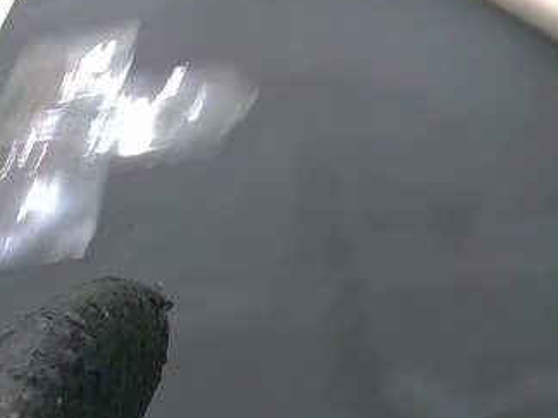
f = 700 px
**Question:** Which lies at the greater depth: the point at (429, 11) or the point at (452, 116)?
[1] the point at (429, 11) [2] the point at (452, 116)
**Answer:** 1

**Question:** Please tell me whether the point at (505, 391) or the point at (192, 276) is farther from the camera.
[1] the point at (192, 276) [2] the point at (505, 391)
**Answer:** 1

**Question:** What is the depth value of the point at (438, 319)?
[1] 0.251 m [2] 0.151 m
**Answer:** 1

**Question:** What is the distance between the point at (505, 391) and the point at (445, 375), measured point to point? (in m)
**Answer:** 0.021 m.

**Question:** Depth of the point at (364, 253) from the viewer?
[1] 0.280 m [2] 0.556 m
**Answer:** 1

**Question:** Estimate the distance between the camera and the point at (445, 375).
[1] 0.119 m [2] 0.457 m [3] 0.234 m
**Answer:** 3

